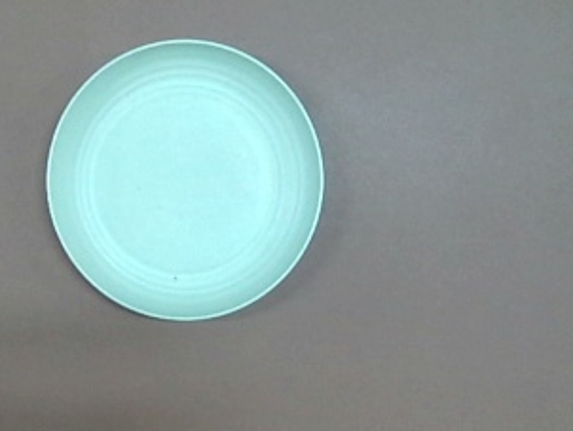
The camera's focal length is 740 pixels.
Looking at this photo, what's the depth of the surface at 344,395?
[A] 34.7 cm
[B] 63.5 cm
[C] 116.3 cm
B
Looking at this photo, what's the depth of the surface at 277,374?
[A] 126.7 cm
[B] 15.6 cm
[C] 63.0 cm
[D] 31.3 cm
C
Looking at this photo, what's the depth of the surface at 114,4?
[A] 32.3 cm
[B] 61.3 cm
B
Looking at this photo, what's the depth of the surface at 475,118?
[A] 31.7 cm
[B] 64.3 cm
B
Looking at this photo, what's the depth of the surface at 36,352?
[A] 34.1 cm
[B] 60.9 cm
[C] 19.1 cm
B
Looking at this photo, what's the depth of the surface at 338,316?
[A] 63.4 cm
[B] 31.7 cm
A
